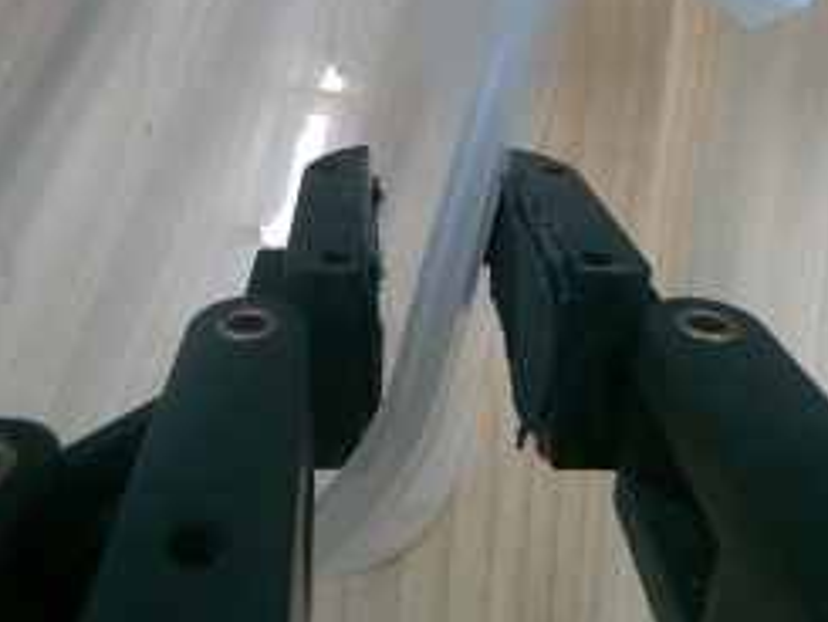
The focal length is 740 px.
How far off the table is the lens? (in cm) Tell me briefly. It's 17.7 cm up.
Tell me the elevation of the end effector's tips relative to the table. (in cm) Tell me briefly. I'd estimate 7.5 cm.
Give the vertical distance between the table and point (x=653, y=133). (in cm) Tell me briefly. Its height is 0.0 cm.
